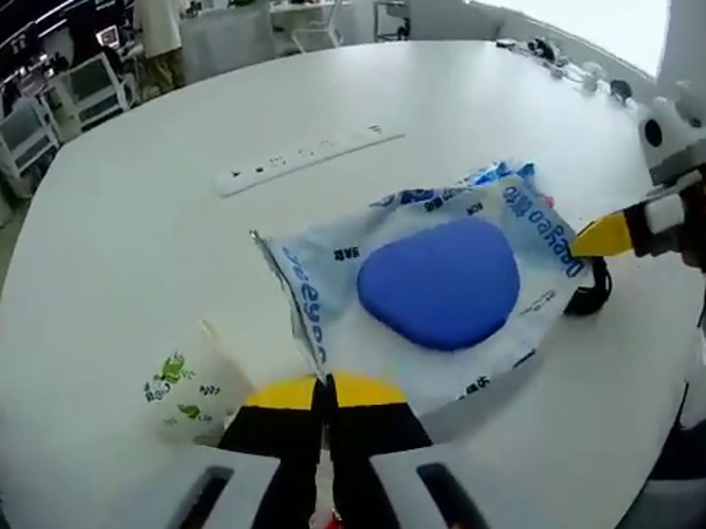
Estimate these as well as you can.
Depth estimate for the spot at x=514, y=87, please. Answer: 0.645m
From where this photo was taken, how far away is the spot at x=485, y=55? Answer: 0.860m
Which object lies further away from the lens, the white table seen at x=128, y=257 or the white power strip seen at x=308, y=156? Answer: The white power strip
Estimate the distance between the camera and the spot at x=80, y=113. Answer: 1.405m
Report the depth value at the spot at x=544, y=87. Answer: 0.688m
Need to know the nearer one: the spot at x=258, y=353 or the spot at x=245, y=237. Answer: The spot at x=258, y=353
